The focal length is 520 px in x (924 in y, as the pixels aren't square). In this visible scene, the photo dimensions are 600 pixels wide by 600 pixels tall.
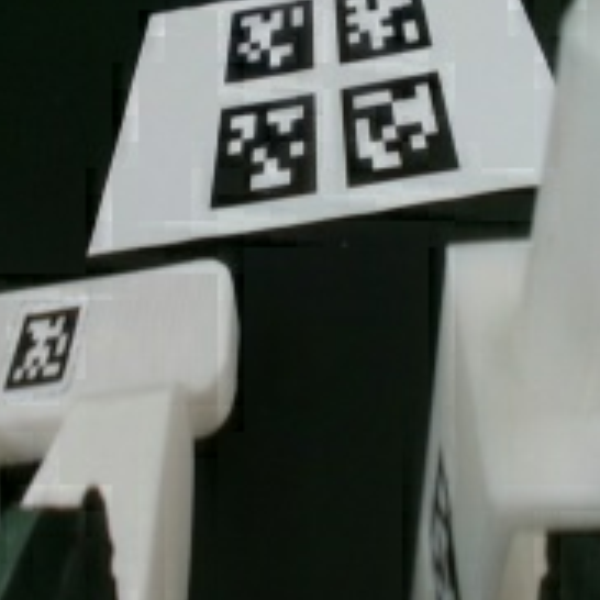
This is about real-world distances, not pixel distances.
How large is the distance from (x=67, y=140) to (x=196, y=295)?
13.6cm

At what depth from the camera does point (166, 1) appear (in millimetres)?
331

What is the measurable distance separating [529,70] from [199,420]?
18.4 centimetres

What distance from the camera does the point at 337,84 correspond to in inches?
10.38

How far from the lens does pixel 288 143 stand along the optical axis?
246 mm

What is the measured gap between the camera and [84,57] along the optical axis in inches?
12.22

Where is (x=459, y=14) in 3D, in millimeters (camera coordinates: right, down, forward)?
(86, -87, 279)

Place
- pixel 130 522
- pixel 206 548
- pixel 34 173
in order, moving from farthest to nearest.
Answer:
pixel 34 173 → pixel 206 548 → pixel 130 522

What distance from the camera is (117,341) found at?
0.171 meters

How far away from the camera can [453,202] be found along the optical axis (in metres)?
0.213

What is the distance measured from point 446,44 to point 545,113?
0.187ft

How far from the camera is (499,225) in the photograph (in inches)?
8.03

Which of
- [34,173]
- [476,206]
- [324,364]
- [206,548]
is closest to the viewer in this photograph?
[206,548]

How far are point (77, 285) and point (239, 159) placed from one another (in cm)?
8.5

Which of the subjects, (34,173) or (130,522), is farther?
(34,173)

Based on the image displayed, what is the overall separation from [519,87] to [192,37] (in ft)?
0.592

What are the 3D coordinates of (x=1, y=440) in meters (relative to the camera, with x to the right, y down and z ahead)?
(-0.094, 0.025, 0.165)

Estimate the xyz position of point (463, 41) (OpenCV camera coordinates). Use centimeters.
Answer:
(8.4, -7.5, 26.7)

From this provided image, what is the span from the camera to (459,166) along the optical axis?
8.77 inches

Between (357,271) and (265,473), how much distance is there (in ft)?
0.201

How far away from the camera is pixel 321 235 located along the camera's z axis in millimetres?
215

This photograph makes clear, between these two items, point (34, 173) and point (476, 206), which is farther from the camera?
point (34, 173)

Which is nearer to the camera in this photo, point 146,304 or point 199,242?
point 146,304
